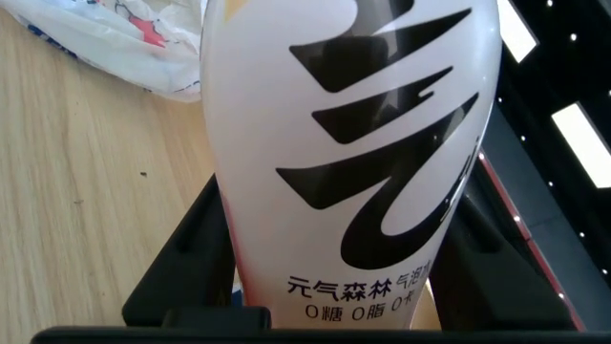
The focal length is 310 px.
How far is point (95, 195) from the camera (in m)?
0.186
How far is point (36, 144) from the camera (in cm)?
16.7
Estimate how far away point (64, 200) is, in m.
0.166
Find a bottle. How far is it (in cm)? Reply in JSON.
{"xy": [348, 82], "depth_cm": 5.5}
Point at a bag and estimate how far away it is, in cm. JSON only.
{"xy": [132, 37], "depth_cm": 21.2}
